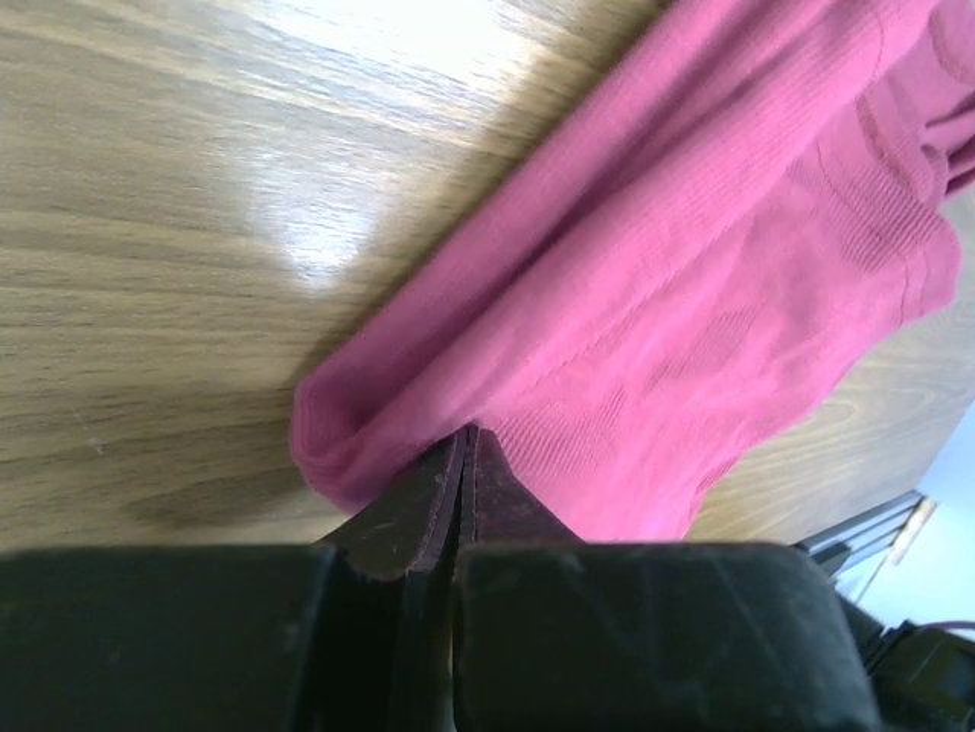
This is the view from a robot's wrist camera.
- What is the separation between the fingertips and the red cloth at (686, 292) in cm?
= 8.1
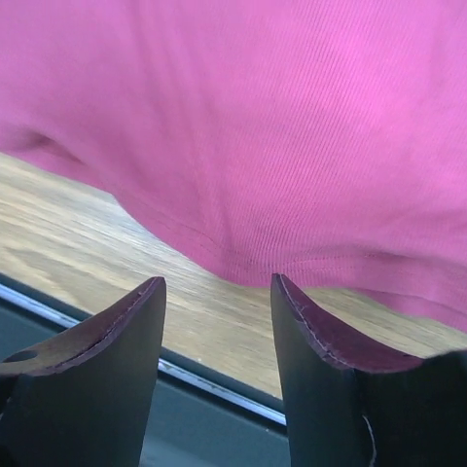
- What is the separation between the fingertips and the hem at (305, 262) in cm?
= 6.2
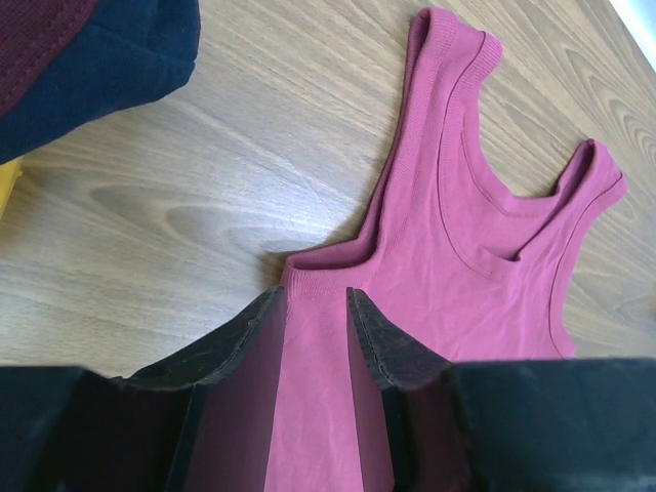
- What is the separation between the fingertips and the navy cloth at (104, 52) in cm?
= 9.9
